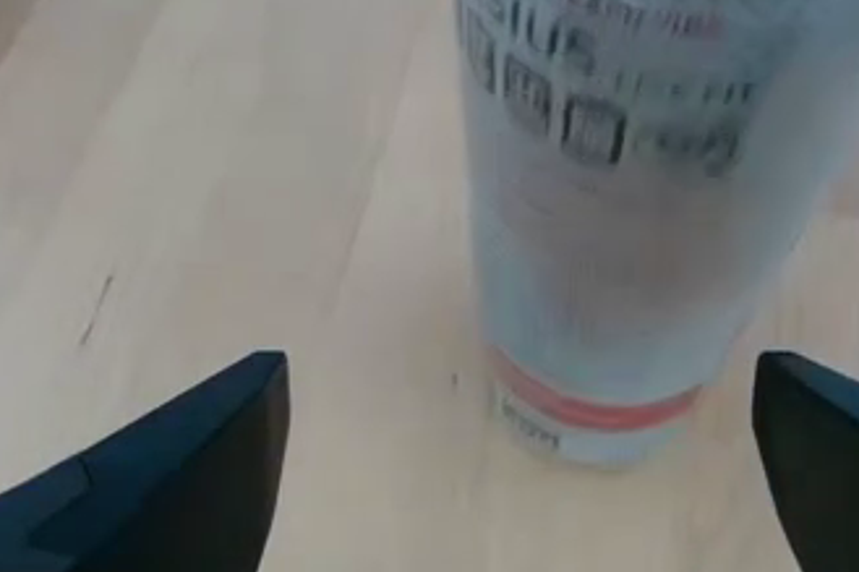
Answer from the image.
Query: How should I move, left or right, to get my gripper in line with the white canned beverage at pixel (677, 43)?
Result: right
